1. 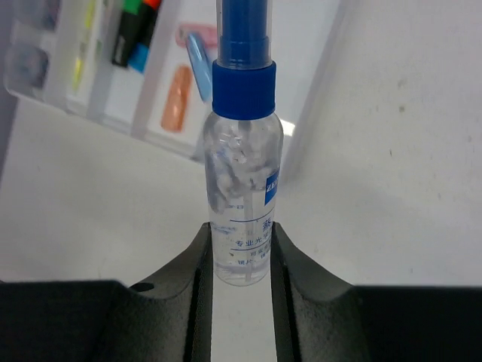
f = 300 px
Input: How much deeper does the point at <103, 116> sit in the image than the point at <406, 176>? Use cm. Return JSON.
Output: {"estimate_cm": 11.8}
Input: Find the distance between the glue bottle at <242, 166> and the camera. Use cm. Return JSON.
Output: {"estimate_cm": 11.2}
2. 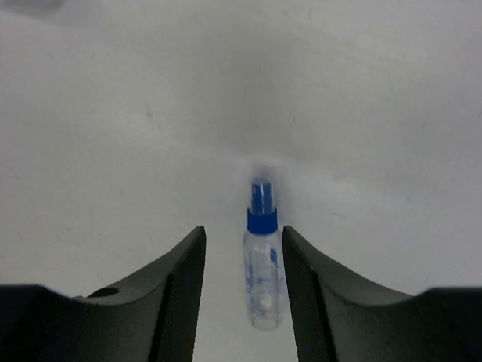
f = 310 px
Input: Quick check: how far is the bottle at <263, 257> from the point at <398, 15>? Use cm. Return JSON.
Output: {"estimate_cm": 18.9}
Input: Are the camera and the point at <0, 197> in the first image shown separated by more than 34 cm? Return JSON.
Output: {"estimate": true}
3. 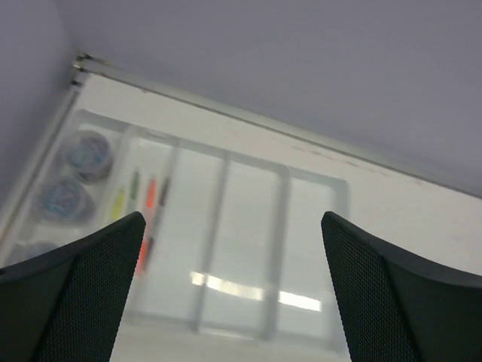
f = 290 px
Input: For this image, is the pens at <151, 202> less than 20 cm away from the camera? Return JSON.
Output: {"estimate": false}
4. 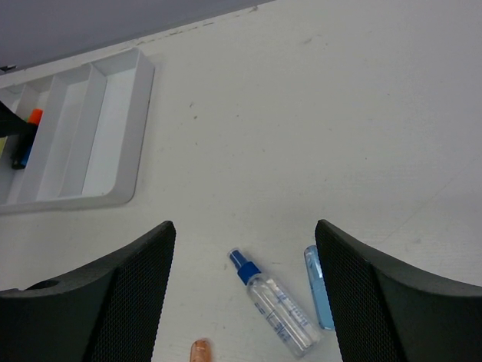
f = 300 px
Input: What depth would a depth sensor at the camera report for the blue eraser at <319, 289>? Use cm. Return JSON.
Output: {"estimate_cm": 30.8}
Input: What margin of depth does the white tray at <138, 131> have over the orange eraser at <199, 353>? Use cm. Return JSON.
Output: {"estimate_cm": 15.5}
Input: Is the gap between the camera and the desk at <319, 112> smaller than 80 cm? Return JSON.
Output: {"estimate": true}
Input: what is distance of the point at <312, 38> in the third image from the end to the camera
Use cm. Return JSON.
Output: {"estimate_cm": 19.6}
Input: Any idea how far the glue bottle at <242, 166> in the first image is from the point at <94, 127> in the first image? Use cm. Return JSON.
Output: {"estimate_cm": 41.6}
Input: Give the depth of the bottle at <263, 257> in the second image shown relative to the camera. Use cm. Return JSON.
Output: {"estimate_cm": 24.4}
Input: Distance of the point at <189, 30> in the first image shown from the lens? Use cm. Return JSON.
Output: {"estimate_cm": 38.0}
